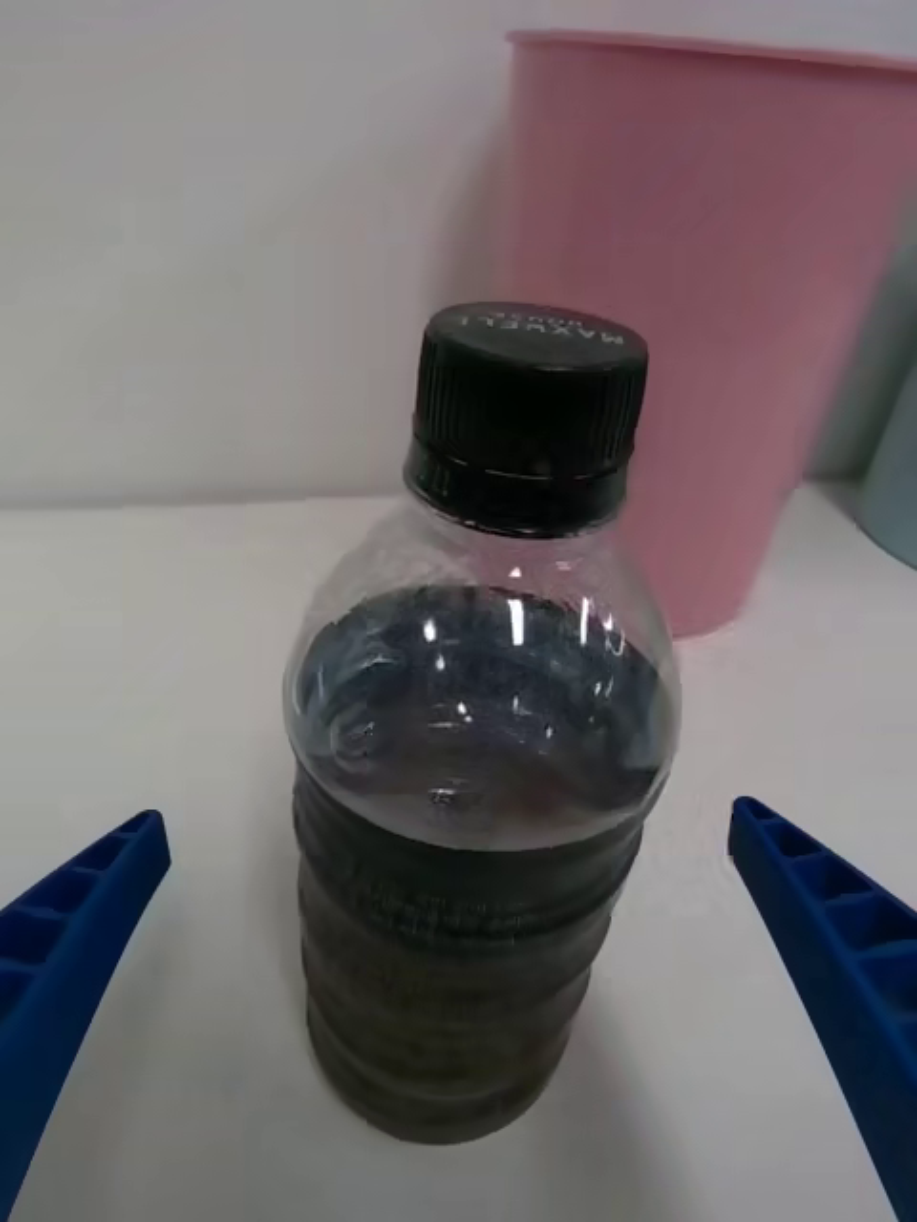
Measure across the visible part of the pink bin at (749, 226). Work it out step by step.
Actual size ~ 22.3 cm
Opposite edges: (682, 633), (719, 46)
Size in the image = sqrt((719 - 682)**2 + (633 - 46)**2) = 588 px
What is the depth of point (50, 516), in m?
0.403
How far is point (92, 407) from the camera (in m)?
0.384
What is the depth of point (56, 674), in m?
0.306
